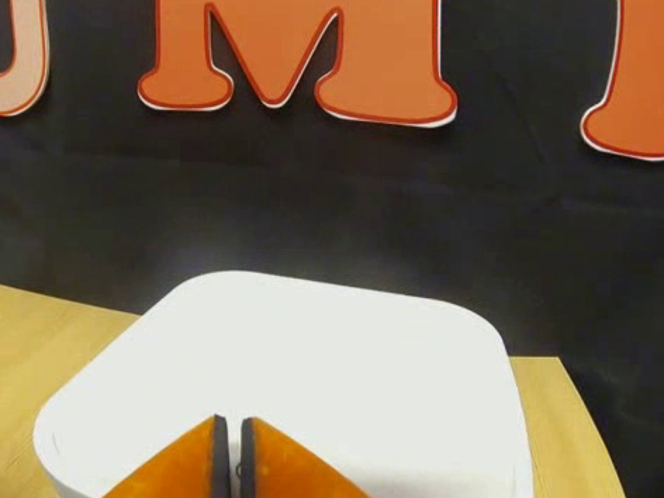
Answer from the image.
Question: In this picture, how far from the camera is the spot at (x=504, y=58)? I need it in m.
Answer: 0.415

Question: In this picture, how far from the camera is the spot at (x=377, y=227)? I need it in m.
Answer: 0.532

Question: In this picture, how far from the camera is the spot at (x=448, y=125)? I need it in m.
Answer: 0.461

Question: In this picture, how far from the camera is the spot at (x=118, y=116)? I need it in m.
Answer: 0.503

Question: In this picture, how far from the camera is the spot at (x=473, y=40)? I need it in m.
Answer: 0.409

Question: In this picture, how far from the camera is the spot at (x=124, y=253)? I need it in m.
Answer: 0.609

